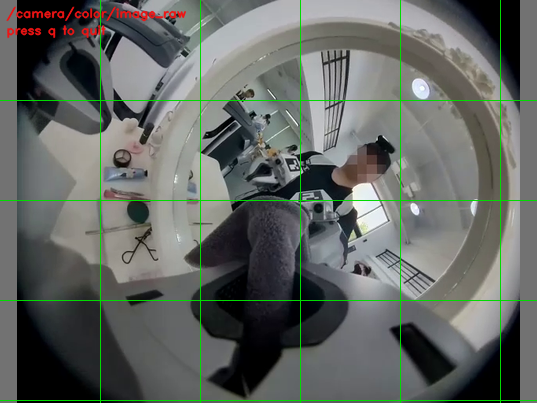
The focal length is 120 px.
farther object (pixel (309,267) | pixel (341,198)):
Pixel (341,198).
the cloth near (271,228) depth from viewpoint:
9 cm.
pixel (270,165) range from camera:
36 cm.
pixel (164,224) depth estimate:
18 cm.
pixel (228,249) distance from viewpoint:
10 cm.
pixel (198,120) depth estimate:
19 cm.
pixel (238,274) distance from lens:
7 cm.
